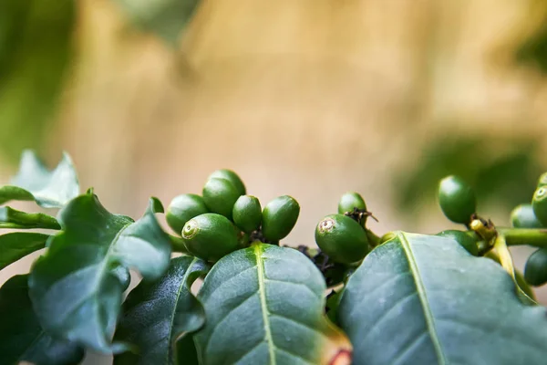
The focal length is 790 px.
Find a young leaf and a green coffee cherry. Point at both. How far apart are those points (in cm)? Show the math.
Young leaf: at (95, 270), depth ≈ 17.3 cm
Green coffee cherry: at (211, 236), depth ≈ 19.3 cm
Difference in the image plane ≈ 2.4 cm
Depth difference = 19.3 − 17.3 = 2.0 cm
Distance = √(difference in the image plane² + depth difference²) = √(2.4² + 2.0²) = 3.1 cm
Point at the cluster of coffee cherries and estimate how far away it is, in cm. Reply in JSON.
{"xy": [229, 217], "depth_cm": 21.0}
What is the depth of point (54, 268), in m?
0.170
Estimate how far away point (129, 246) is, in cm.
17.5
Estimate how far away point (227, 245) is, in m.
0.197
